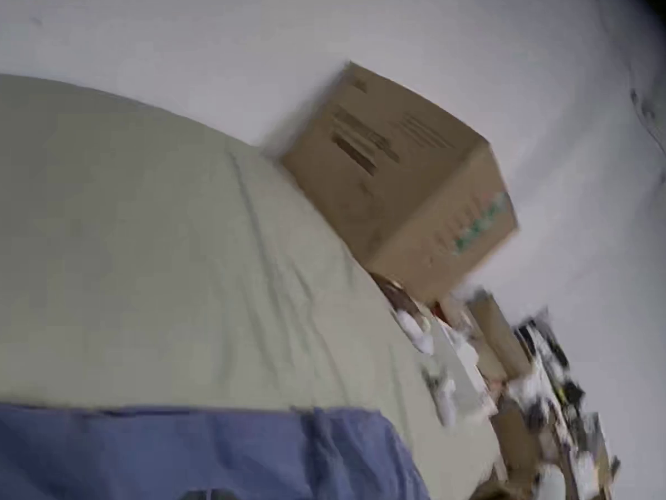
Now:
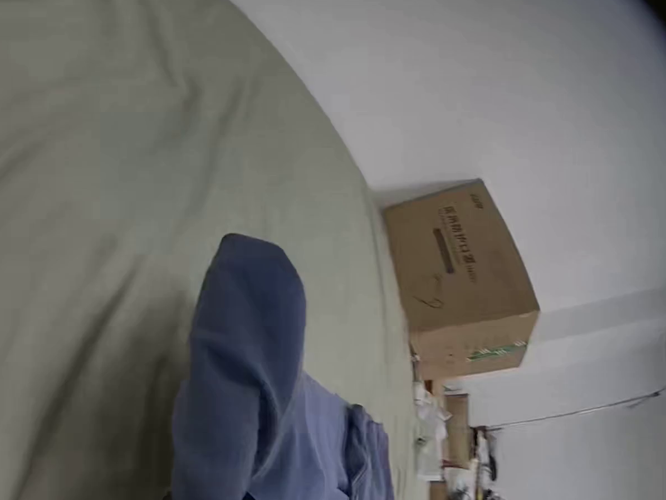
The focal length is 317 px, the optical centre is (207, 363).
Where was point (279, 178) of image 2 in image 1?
[1, 197]
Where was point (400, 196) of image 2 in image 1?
[289, 133]
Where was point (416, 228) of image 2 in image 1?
[320, 152]
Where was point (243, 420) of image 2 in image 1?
moved
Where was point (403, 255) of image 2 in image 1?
[321, 184]
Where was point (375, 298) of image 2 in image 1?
[245, 239]
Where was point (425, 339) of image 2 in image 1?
[387, 258]
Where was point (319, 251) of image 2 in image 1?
[65, 234]
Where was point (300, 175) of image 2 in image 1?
[60, 173]
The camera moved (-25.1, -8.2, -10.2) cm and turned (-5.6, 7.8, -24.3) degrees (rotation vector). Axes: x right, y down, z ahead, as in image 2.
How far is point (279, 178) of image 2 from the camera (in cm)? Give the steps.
In image 1: (1, 197)
Lens distortion: too large to triangulate
Depth by eye ≈ 33.1 cm
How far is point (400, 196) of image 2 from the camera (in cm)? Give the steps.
In image 1: (289, 133)
Lens distortion: too large to triangulate
Depth by eye ≈ 100.2 cm
